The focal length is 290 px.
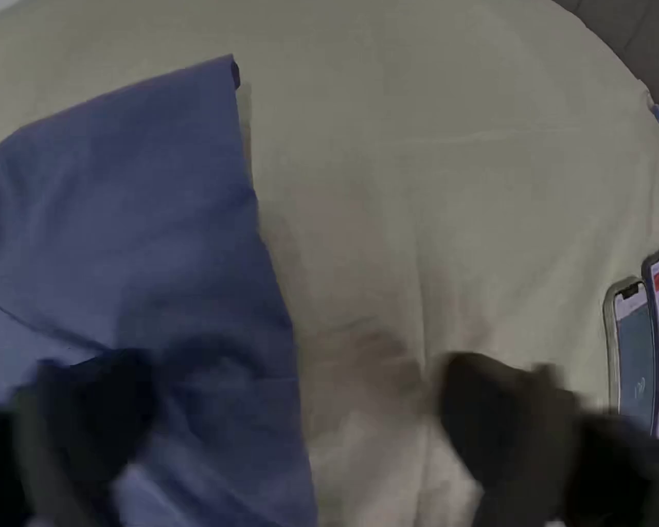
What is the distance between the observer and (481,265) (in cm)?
12.2

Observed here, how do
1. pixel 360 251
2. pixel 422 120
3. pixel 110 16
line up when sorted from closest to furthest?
1. pixel 360 251
2. pixel 422 120
3. pixel 110 16

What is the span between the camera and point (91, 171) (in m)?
0.110

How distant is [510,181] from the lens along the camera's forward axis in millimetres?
139

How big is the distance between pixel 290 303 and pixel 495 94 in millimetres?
195

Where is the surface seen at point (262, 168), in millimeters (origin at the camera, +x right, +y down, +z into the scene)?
(-30, -42, 123)

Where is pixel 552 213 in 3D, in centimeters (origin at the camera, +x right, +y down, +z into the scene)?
(12.9, -2.3, 13.6)

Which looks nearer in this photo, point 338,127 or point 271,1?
point 338,127

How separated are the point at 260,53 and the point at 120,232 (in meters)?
0.140

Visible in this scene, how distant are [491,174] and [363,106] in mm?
79

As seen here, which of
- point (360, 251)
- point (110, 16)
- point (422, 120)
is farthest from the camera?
point (110, 16)

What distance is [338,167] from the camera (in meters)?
0.128

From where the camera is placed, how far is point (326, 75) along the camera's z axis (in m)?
0.148

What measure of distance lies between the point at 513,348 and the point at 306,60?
195 mm

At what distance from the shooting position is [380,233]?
121 millimetres

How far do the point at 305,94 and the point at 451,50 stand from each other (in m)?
0.140

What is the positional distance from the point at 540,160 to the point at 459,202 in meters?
0.083

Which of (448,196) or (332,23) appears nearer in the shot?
(448,196)

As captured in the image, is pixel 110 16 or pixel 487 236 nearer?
pixel 487 236

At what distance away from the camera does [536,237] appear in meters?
0.130

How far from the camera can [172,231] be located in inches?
4.45

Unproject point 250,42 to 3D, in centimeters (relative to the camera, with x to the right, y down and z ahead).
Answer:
(-5.2, -14.9, 15.4)

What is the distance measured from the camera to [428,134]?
14.2 cm
